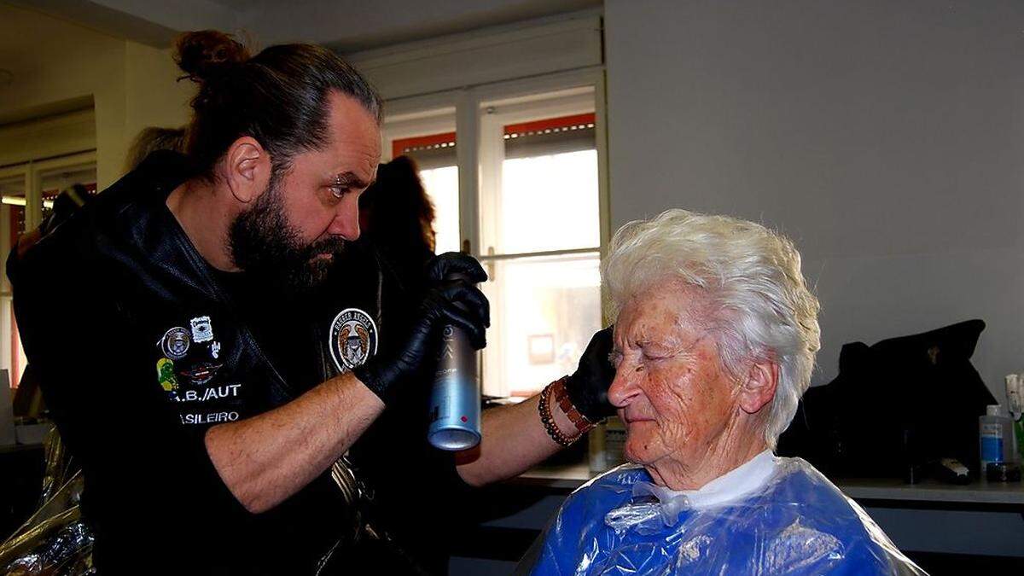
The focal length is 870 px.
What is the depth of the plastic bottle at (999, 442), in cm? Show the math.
Edges: (993, 404), (1001, 481)
Actual size ~ 24.7 cm
Apparent size = sqrt((1001 - 993)**2 + (481 - 404)**2) = 77 px
Distance = focal length * actual size / apparent size = 870 * 24.7 / 77 = 279.1 cm
